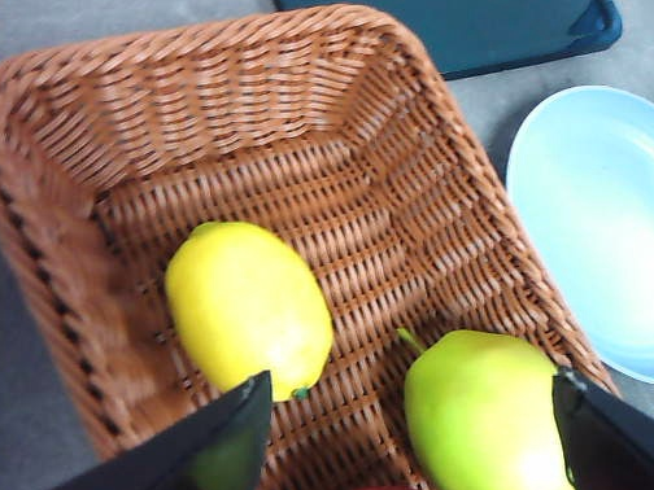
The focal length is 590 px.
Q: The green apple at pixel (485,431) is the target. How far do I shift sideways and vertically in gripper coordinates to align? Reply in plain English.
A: To line the gripper up with the green apple at pixel (485,431) in its own frame, it should move 2.8 cm right and 7.0 cm down.
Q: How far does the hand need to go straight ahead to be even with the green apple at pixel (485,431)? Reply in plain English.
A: About 8.2 cm along the axis.
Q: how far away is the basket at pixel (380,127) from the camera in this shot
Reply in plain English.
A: I'd say 31.3 cm.
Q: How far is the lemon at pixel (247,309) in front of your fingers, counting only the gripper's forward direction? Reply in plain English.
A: Close to 8.5 cm.
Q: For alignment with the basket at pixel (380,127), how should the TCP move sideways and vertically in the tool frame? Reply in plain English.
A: Move 1.8 cm left and 3.3 cm up to align with the basket at pixel (380,127).
